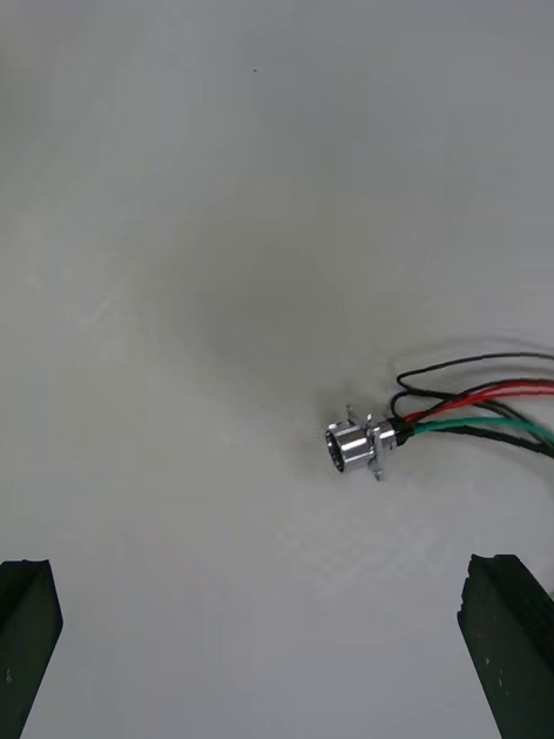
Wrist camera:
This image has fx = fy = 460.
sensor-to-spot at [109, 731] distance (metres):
0.279
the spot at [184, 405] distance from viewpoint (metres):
0.279
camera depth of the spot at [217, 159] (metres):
0.281
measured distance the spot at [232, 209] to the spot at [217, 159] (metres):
0.034
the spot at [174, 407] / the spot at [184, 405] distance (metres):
0.007
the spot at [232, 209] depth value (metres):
0.278
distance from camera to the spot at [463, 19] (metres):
0.258
